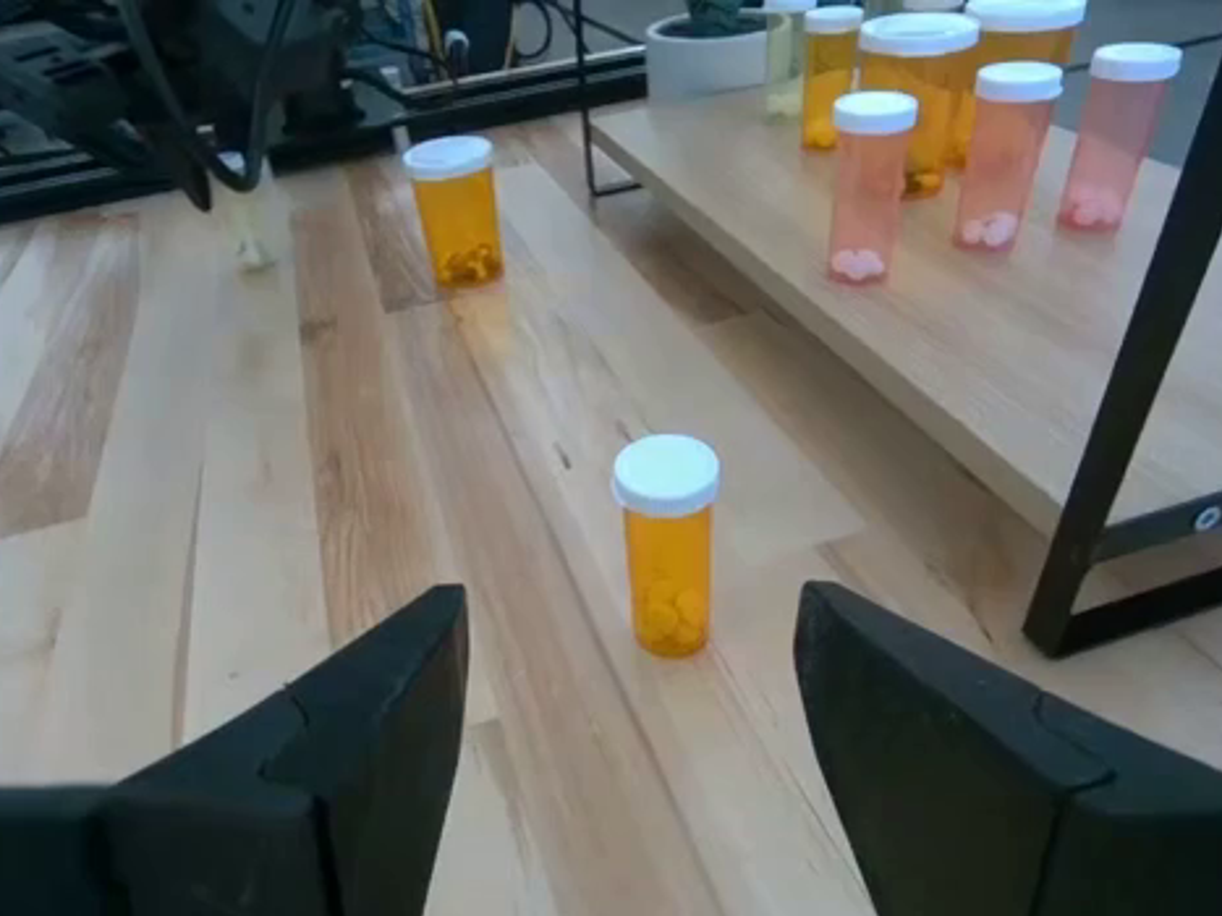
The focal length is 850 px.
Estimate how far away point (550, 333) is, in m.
0.403
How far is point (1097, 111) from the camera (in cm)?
30.9
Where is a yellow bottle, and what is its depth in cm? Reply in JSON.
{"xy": [665, 475], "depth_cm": 21.4}
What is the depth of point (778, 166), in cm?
41.5
